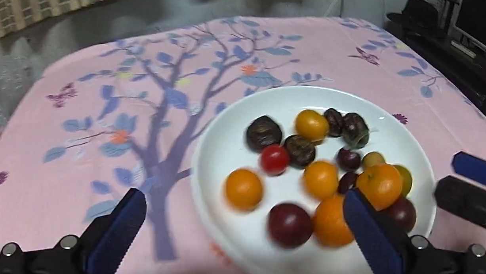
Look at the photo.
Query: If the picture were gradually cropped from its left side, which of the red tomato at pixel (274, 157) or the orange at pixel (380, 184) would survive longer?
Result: the orange
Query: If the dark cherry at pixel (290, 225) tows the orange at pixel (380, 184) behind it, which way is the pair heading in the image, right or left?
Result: left
